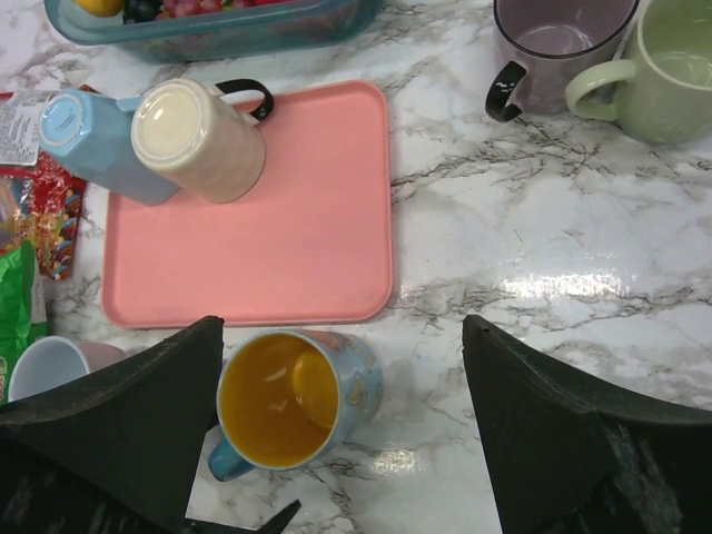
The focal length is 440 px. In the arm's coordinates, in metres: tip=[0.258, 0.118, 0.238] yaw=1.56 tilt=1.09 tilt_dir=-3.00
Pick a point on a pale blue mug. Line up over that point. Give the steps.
Pale blue mug: at (354, 366)
Going straight down, the gripper lands at: (430, 344)
Offset right in the picture ~ -0.043 m
Offset up in the picture ~ -0.016 m
Picture right, in the arm's axes = (cos(yaw), sin(yaw)) = (cos(1.56), sin(1.56)) = (0.011, 1.000)
Picture up, in the arm's axes = (-sin(yaw), cos(yaw)) = (-1.000, 0.011)
Move = offset right * picture right + offset up * picture up = -0.043 * (0.011, 1.000) + (-0.016) * (-1.000, 0.011) = (0.016, -0.043) m
New position = tip + move = (0.258, 0.118) + (0.016, -0.043) = (0.274, 0.075) m
Length of the move = sqrt(0.016**2 + (-0.043)**2) = 0.046 m
Lined up already (within 0.02 m)? 0.046 >= 0.02, so no
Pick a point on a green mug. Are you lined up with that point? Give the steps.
Green mug: at (661, 105)
Going straight down, the gripper lands at: (430, 344)
Offset right in the picture ~ 0.167 m
Offset up in the picture ~ 0.149 m
Picture right, in the arm's axes = (cos(yaw), sin(yaw)) = (cos(1.56), sin(1.56)) = (0.011, 1.000)
Picture up, in the arm's axes = (-sin(yaw), cos(yaw)) = (-1.000, 0.011)
Move = offset right * picture right + offset up * picture up = 0.167 * (0.011, 1.000) + 0.149 * (-1.000, 0.011) = (-0.147, 0.169) m
New position = tip + move = (0.258, 0.118) + (-0.147, 0.169) = (0.111, 0.287) m
Length of the move = sqrt((-0.147)**2 + 0.169**2) = 0.224 m
Lined up (within 0.02 m)? 0.224 >= 0.02, so no
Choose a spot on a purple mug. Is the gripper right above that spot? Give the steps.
Purple mug: at (547, 39)
Going straight down, the gripper lands at: (430, 344)
Offset right in the picture ~ 0.111 m
Offset up in the picture ~ 0.245 m
Picture right, in the arm's axes = (cos(yaw), sin(yaw)) = (cos(1.56), sin(1.56)) = (0.011, 1.000)
Picture up, in the arm's axes = (-sin(yaw), cos(yaw)) = (-1.000, 0.011)
Move = offset right * picture right + offset up * picture up = 0.111 * (0.011, 1.000) + 0.245 * (-1.000, 0.011) = (-0.244, 0.114) m
New position = tip + move = (0.258, 0.118) + (-0.244, 0.114) = (0.014, 0.232) m
Length of the move = sqrt((-0.244)**2 + 0.114**2) = 0.269 m
Lined up (within 0.02 m)? 0.269 >= 0.02, so no
